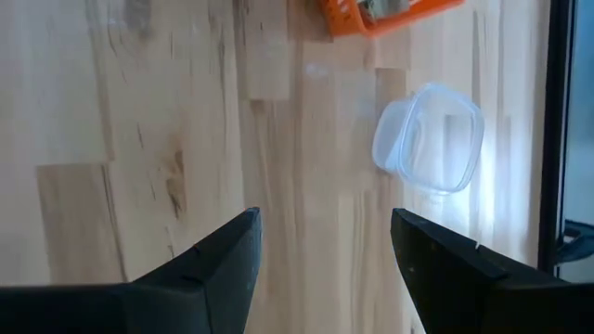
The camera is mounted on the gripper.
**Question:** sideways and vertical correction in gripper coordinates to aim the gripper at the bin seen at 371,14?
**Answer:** Right by 0.052 m, up by 0.089 m

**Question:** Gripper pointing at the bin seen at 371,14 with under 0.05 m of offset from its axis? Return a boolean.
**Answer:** False

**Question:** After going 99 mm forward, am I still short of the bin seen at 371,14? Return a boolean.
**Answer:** True

